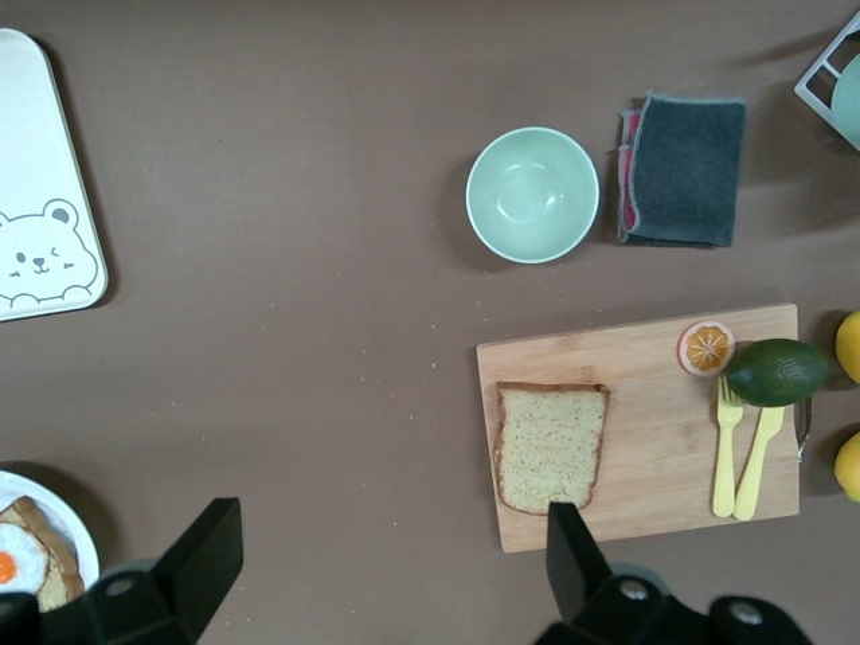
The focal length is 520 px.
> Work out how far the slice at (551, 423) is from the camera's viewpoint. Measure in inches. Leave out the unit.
21
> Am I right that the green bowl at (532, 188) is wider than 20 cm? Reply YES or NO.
NO
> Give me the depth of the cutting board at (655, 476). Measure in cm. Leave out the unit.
56
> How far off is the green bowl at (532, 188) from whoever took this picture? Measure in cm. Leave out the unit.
50
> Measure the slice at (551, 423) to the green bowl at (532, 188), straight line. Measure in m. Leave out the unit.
0.24
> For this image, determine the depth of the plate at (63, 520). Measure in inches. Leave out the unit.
22
